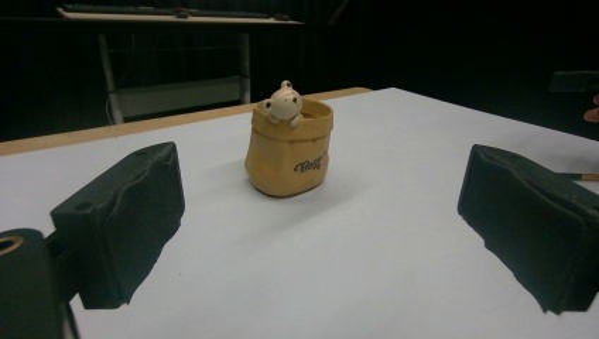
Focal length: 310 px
> Does the camera see point x=425, y=215 from a shorter distance than point x=400, y=68? Yes or no?
Yes
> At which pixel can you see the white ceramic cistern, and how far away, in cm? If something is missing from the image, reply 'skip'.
skip
